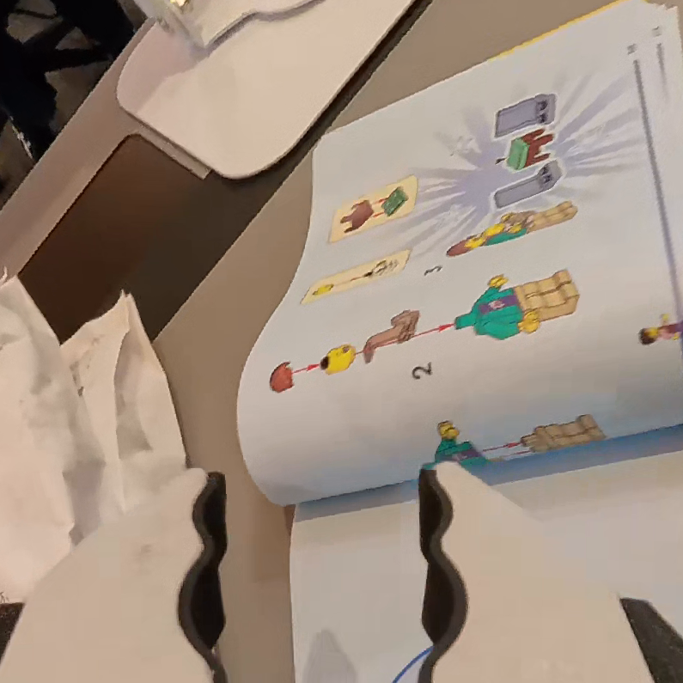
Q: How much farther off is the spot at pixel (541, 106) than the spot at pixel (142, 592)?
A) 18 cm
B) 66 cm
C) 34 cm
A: A
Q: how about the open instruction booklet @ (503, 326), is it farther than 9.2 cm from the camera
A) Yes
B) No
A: A
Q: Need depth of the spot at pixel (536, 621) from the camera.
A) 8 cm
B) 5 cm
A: A
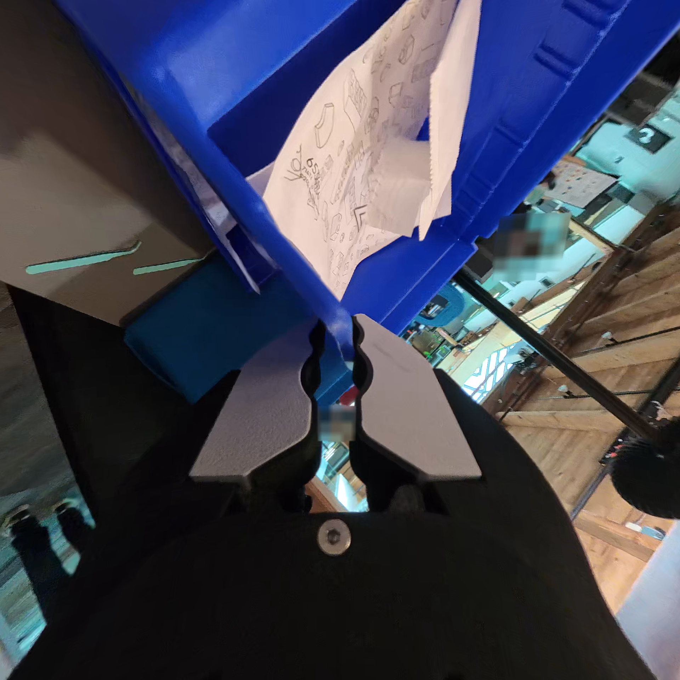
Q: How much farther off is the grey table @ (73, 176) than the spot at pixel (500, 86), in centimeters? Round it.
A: 4 cm
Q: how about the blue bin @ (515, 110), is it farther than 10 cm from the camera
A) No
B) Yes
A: B
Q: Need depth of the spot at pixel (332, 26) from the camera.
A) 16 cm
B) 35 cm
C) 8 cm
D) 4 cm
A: A
